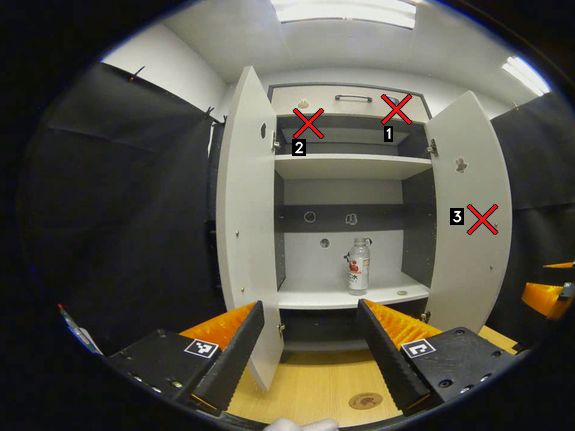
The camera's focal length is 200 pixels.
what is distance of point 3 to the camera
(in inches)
~9.2 in.
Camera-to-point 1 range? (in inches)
~16.7 in.
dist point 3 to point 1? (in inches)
~16.7 in.
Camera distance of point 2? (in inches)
~20.4 in.
